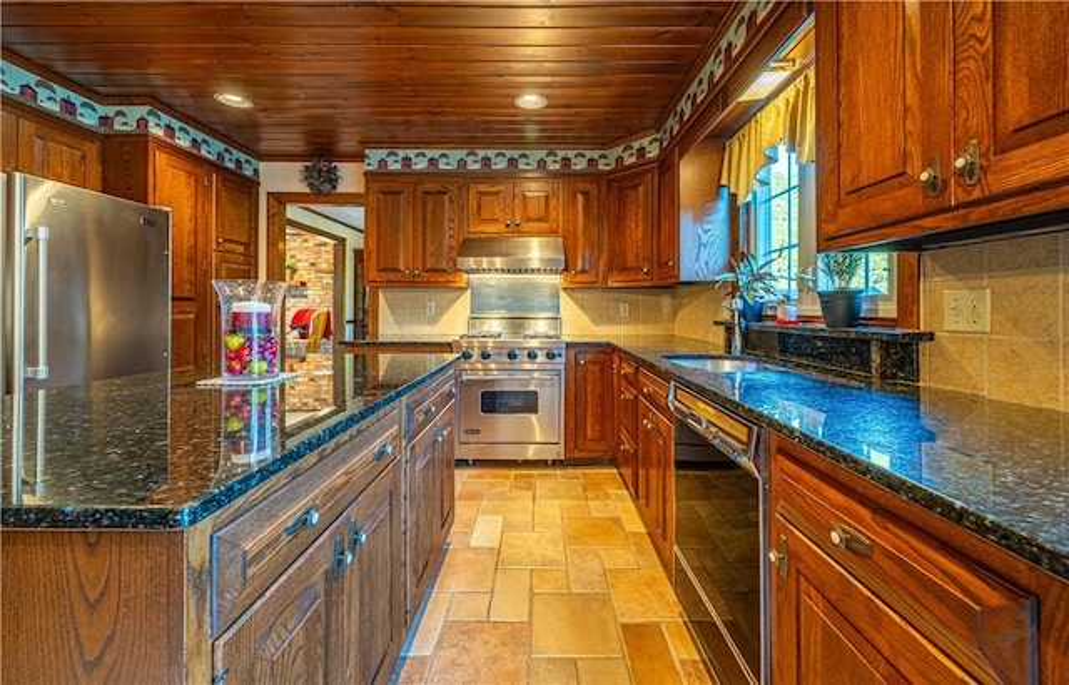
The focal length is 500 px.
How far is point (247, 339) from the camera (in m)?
1.43
